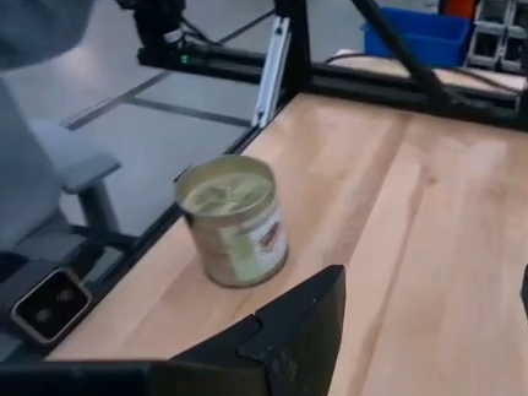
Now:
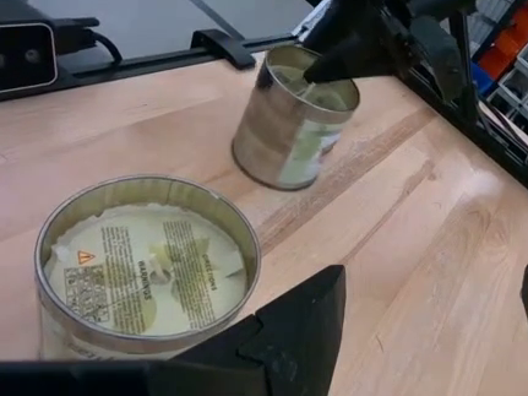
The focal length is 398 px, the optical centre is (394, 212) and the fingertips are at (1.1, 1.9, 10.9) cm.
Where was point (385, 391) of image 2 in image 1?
out of view
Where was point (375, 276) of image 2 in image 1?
[414, 312]
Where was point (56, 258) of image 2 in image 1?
out of view
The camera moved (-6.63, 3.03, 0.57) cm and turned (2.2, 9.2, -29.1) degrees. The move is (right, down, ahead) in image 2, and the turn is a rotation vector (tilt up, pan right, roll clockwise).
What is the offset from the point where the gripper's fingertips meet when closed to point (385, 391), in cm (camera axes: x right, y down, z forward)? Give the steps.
Same point in image 1: out of view, so can't triangulate
Estimated depth ≈ 26.6 cm
Right of the camera = (x - centre x) * depth / focal length = (385 - 394) * 26.6 / 398 = -0.6 cm
Down from the camera = (y - centre y) * depth / focal length = (391 - 212) * 26.6 / 398 = 12.0 cm
Offset = (right, down, depth) - fingertips = (-0.6, 12.0, 26.6) - (1.1, 1.9, 10.9) = (-1.7, 10.1, 15.7) cm
Would the fingertips close on that exact spot? no
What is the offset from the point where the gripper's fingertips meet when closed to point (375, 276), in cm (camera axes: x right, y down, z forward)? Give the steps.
Same point in image 1: (414, 312)
Lens distortion: small
Corrected for the turn = (414, 312) rotated by (-2.2, -9.2, 29.1) degrees = (296, 310)
Shift in x = 296 - 375 = -79 px
Pixels from centre = 296 - 394 = -98 px
Depth = (focal length * move right - pixels from centre * move ahead) / shift = (398 * (-6.63) - (-98) * 0.57) / (-79) = (-2638.74 - (-55.86)) / (-79) = -2582.88 / (-79) = 32.7 cm
Right of the camera = (x - centre x) * depth / focal length = (375 - 394) * 32.7 / 398 = -1.6 cm
Down from the camera = (y - centre y) * depth / focal length = (276 - 212) * 32.7 / 398 = 5.3 cm
Offset = (right, down, depth) - fingertips = (-1.6, 5.3, 32.7) - (1.1, 1.9, 10.9) = (-2.7, 3.4, 21.8) cm
Would the fingertips close on that exact spot? no
